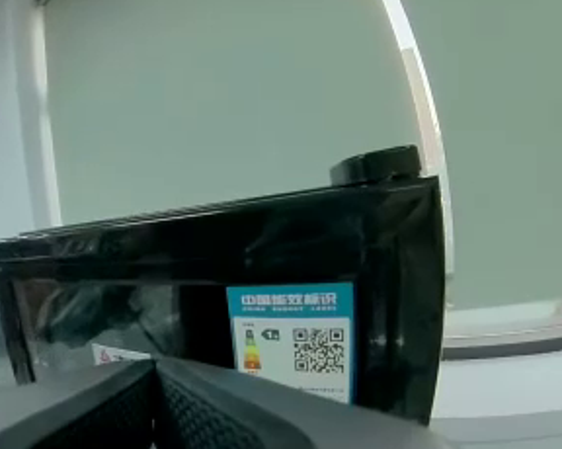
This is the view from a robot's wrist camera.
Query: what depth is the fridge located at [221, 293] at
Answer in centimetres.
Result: roughly 18.9 cm
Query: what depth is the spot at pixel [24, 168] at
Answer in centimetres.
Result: roughly 126.0 cm
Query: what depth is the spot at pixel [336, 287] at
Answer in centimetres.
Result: roughly 17.8 cm
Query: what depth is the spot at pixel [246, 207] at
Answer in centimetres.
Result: roughly 18.0 cm
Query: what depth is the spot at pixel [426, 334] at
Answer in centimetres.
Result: roughly 17.4 cm
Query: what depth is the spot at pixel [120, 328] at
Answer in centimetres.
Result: roughly 20.2 cm
